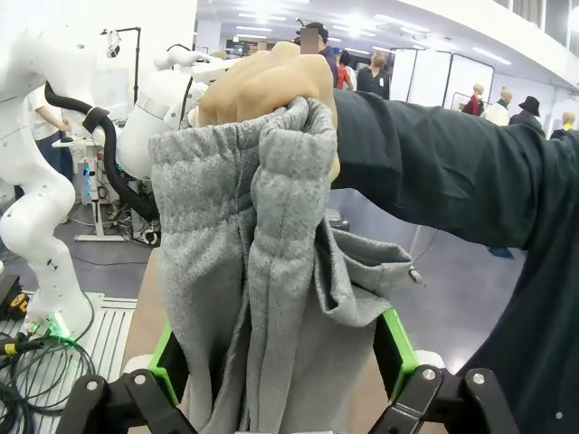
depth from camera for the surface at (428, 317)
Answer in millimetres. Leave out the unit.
2029
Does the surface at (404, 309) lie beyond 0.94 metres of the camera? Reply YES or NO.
YES.
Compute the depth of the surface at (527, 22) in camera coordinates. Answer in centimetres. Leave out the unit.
301.5
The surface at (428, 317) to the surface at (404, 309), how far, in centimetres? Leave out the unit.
17.5
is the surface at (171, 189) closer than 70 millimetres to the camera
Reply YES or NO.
NO.
